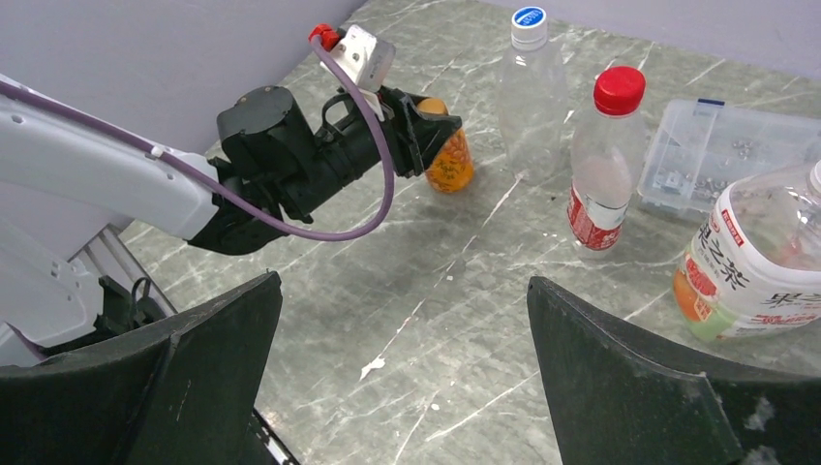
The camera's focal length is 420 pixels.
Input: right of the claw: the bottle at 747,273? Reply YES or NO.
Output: YES
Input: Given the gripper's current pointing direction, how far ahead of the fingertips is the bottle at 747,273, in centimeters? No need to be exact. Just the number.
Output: 8
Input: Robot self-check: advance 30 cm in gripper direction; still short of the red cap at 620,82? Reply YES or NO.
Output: NO
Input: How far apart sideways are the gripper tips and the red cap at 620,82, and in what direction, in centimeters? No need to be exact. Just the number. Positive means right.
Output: 14
